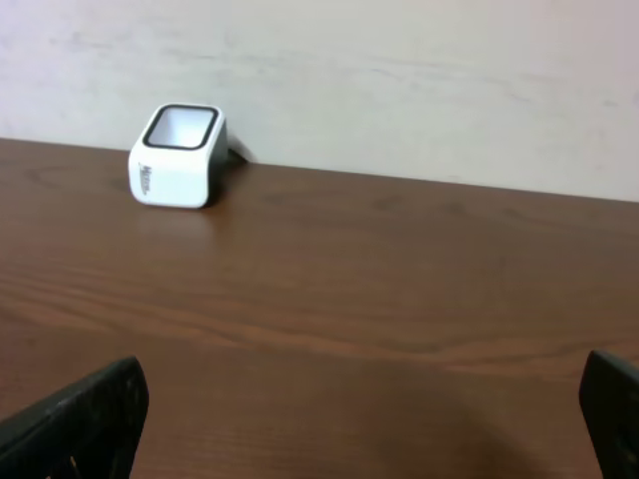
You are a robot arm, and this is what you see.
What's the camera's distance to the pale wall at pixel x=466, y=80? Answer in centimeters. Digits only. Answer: 51.7
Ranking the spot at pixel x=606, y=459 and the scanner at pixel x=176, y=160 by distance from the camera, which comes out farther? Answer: scanner at pixel x=176, y=160
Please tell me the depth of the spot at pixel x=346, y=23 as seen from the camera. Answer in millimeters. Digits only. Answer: 508
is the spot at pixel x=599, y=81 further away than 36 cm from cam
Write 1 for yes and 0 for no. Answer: 1
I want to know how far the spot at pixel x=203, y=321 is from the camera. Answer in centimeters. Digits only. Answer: 34.4
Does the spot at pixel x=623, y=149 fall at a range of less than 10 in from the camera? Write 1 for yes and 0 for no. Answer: 0
